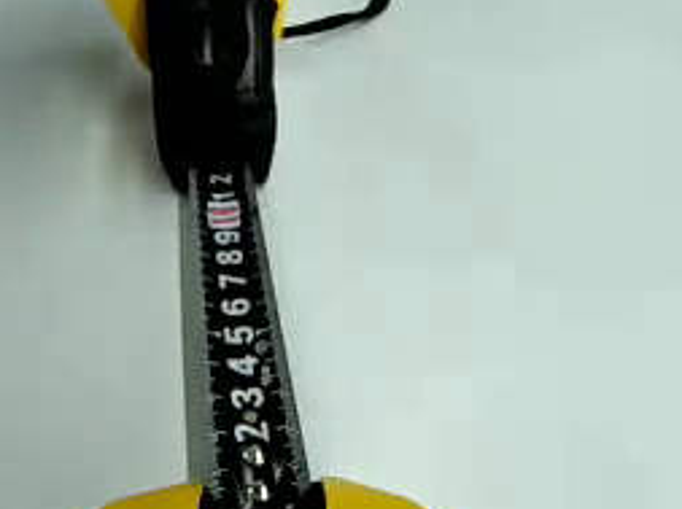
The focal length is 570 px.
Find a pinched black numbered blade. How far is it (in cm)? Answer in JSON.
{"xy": [246, 456], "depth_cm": 12.1}
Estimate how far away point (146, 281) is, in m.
0.181
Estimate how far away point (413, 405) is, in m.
0.148
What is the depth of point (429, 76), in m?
0.289
